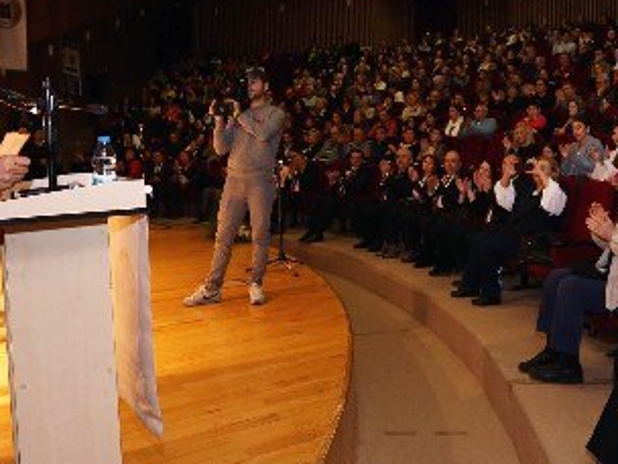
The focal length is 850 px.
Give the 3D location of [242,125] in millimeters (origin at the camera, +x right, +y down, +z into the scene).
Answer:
(-303, -508, 4118)

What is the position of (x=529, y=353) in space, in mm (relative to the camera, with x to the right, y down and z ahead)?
(880, 487, 3320)

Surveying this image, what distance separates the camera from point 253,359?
127 inches

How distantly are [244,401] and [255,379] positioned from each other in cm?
23

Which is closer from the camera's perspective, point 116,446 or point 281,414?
point 116,446

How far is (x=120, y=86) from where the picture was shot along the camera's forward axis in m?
14.0

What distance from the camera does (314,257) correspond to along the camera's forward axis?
23.0ft

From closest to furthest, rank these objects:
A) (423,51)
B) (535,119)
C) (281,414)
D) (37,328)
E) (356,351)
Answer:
(37,328) → (281,414) → (356,351) → (535,119) → (423,51)

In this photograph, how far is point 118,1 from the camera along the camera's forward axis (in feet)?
44.8

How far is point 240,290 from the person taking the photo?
469cm

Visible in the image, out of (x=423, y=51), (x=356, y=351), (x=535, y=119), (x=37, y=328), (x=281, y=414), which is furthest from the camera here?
(x=423, y=51)

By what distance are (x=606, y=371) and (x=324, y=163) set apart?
5.18 m

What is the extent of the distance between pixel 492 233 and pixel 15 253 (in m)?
3.10

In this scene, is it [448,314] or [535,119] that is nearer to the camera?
[448,314]

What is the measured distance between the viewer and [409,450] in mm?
2997

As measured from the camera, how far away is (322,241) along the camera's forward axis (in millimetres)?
7359

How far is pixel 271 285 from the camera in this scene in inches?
187

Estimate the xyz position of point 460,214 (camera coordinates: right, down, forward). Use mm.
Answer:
(958, -108, 5297)

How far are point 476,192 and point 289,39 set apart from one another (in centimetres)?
1029

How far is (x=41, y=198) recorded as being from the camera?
5.29 feet

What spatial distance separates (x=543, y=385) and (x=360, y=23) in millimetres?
12241

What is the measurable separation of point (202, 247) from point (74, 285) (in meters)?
5.02

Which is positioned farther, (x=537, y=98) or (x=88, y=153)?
(x=88, y=153)
